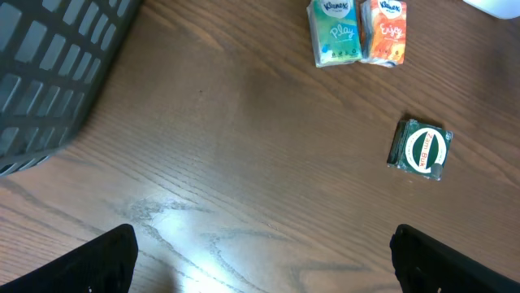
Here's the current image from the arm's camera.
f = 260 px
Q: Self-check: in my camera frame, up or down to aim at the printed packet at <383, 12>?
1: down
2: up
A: 2
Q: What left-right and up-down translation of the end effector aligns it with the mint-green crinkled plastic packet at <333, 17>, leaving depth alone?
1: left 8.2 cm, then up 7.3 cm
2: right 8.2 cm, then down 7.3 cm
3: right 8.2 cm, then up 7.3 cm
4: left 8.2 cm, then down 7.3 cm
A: 3
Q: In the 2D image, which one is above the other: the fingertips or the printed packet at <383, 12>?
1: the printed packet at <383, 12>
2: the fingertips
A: 1
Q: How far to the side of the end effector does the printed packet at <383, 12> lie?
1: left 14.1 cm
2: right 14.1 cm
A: 2
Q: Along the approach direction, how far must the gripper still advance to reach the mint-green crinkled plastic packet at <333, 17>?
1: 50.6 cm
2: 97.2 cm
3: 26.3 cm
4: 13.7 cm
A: 3
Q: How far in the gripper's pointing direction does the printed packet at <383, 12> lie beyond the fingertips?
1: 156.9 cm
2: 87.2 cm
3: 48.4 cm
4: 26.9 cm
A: 4
